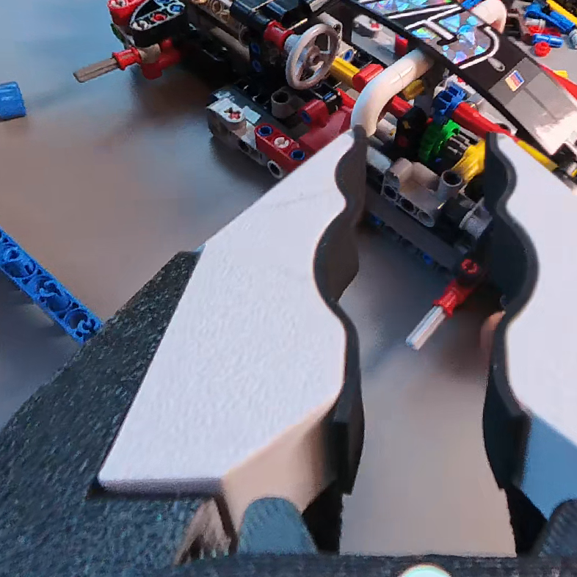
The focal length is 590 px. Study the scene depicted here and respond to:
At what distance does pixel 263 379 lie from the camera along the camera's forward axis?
0.260ft

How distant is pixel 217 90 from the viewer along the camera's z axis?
235 millimetres

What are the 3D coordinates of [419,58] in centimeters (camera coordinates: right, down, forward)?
(3.8, -6.6, 15.9)

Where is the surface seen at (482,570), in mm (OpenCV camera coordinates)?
(18, 24, 54)

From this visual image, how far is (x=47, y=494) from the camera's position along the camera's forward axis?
7.3 centimetres

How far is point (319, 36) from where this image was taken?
190 mm

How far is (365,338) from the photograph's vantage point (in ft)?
0.642

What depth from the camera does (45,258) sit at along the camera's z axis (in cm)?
21.4

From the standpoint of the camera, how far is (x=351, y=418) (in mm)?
77

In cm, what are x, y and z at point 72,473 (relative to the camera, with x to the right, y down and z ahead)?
(-2.1, 1.9, 7.5)

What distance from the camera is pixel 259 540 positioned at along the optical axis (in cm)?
6.4

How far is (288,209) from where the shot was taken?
0.107m
